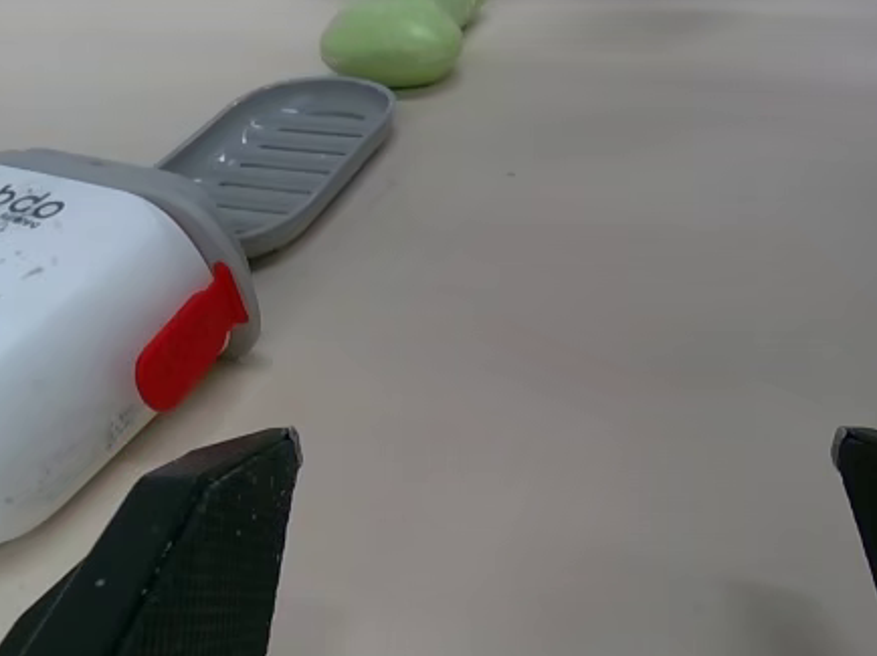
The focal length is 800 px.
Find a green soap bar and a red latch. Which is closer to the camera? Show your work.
Green soap bar: pixel (403, 43), depth ≈ 25.7 cm
Red latch: pixel (172, 362), depth ≈ 14.3 cm
Depths: 14.3 < 25.7
Answer: red latch
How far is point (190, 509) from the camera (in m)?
0.070
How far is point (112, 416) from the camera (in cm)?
13.8
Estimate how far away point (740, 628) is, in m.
0.103
